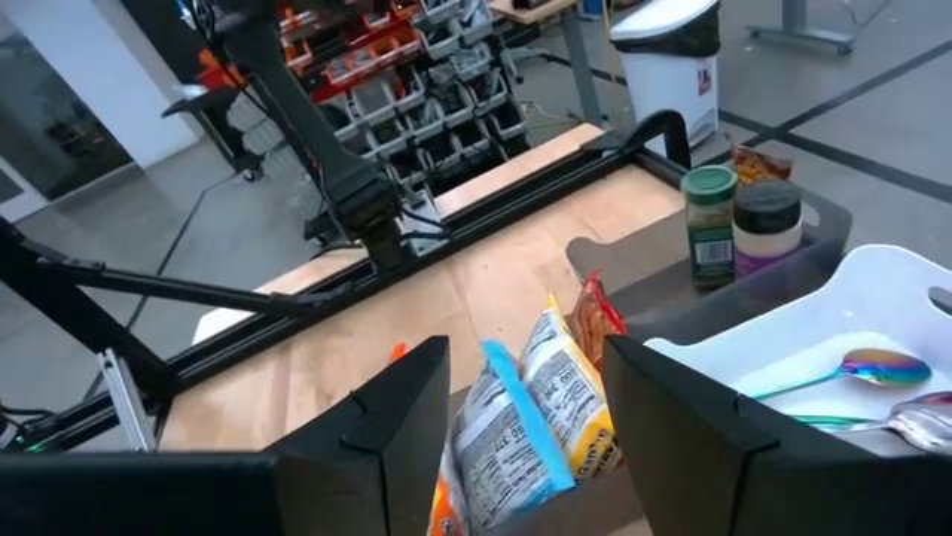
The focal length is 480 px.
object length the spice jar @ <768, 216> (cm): 6.4
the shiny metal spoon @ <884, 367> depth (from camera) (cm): 32.8
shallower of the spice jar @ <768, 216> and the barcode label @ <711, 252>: spice jar
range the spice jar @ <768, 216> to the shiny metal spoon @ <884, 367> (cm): 12.8
